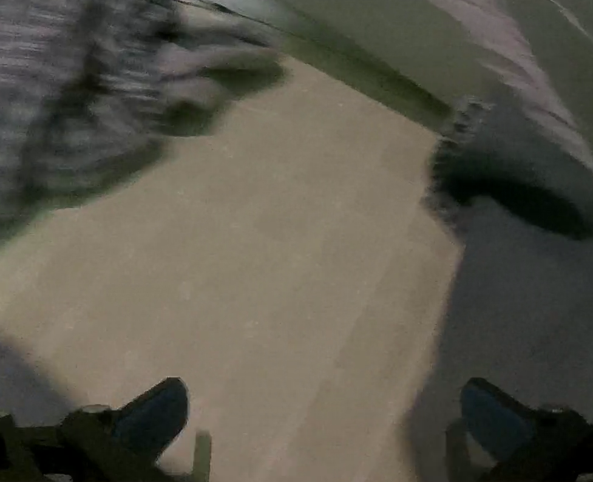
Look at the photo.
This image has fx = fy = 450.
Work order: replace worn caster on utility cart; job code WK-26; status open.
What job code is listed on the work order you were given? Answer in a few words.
WK-26
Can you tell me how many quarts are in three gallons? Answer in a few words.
12 quarts
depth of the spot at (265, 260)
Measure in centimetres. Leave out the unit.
23.6
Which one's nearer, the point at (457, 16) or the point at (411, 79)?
point at (457, 16)
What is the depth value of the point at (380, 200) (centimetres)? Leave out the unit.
27.8
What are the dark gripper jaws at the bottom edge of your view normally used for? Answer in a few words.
Grasping and holding objects
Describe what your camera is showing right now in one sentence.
A blurry view down at a tan floor, with a crumpled patterned cloth at the upper left, dark grey fabric with a rough edge on the right, and gripper jaws at the bottom.
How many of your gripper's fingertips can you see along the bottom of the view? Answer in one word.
Two
